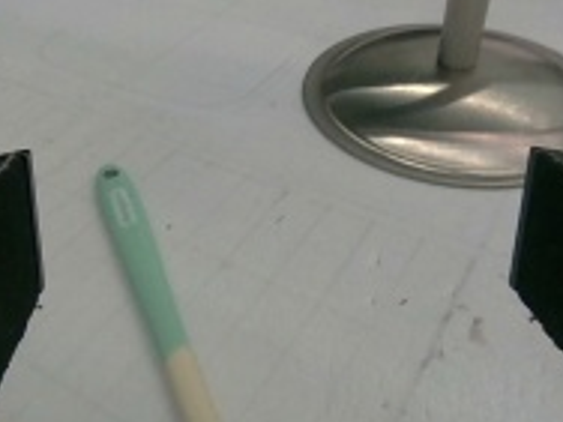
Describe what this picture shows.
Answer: A utensil handle in mint green and beige lies on a scuffed white surface near a round, shiny metal base with a pole, with dark gripper fingers at both sides.
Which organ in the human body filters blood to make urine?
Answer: The kidney
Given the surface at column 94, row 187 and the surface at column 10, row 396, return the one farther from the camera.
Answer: the surface at column 94, row 187
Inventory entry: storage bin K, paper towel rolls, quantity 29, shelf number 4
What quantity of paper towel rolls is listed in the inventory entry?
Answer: 29 rolls
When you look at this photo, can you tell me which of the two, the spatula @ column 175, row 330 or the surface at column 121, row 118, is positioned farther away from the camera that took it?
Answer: the surface at column 121, row 118
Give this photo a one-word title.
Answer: Handle
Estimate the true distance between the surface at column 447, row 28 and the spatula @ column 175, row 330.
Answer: ~19 cm
